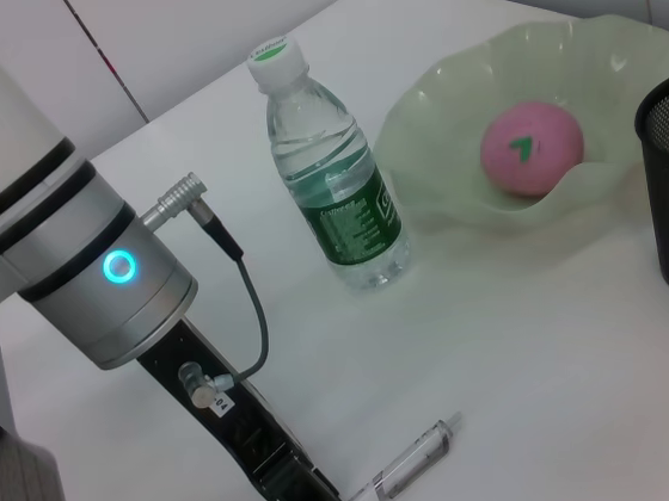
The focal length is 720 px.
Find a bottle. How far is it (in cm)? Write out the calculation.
Pixel: (323, 155)
Edges: (269, 41), (382, 284)
Size in pixels = √((382 - 269)² + (284 - 41)²) = 268 px
Real size ≈ 18.2 cm
Depth = focal length × real size / size in pixels = 720 × 18.2 / 268 = 48.9 cm
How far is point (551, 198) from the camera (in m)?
0.44
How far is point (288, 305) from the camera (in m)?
0.54
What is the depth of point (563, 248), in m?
0.47
